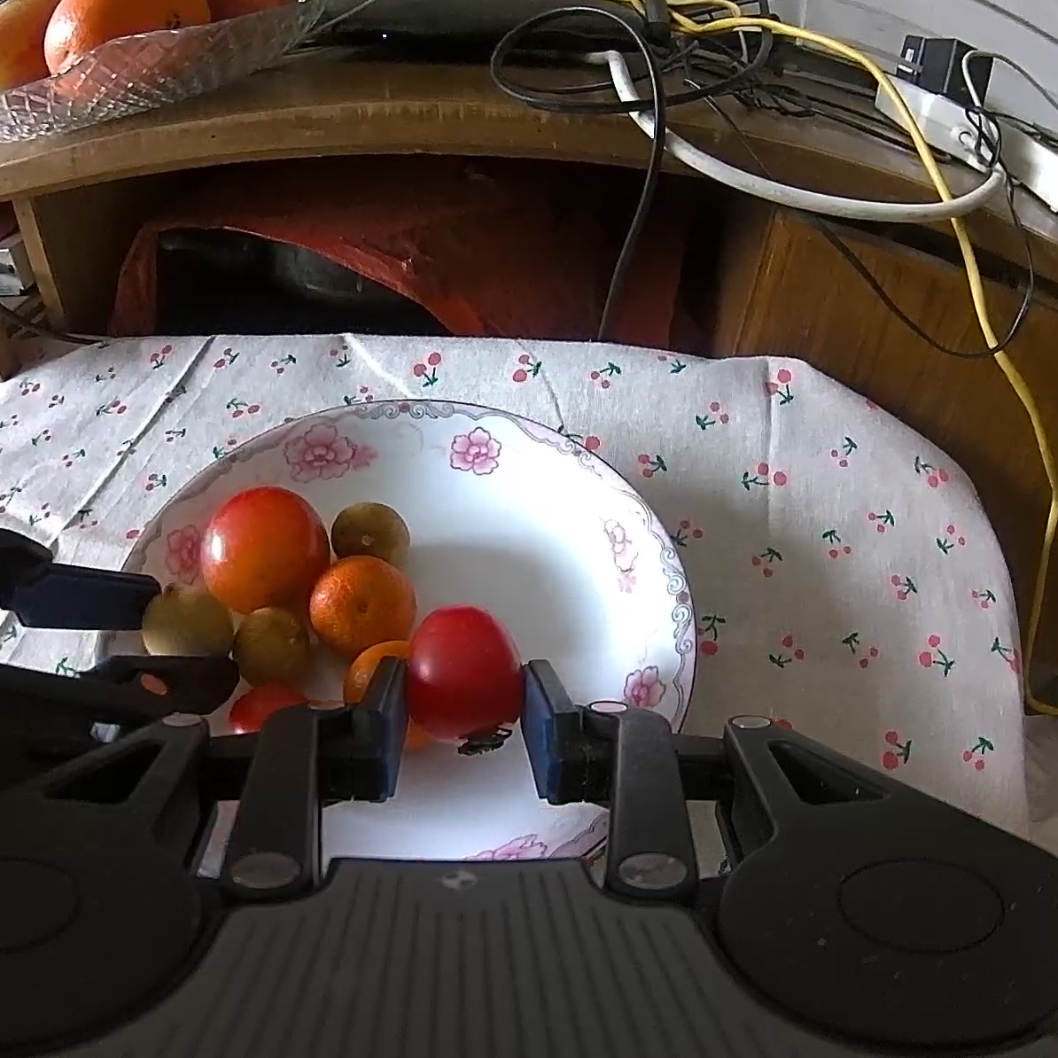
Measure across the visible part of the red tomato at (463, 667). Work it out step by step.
Real size ≈ 2.9 cm
Endpoints: (462, 604), (466, 737)
Size in the image = √((466 − 462)² + (737 − 604)²) = 133 px
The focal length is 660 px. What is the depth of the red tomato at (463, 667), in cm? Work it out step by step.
Depth = focal length × real size ÷ size in the image = 660 × 2.9 ÷ 133 = 14.4 cm
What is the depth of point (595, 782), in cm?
9.5
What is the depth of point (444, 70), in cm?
26.4
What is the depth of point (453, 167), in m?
0.361
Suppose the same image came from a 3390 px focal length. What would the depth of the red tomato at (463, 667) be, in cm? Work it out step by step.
Depth = focal length × real size ÷ size in the image = 3390 × 2.9 ÷ 133 = 73.9 cm
